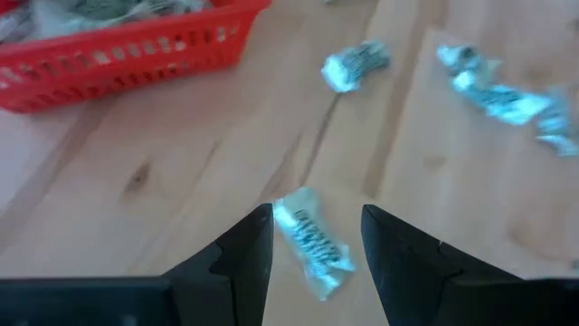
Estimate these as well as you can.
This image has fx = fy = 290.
Prompt: Q: fingertip offset to the basket at (63,71) in gripper frame? I need it in metres.
Response: left: 0.11, then up: 0.05, then forward: 0.04

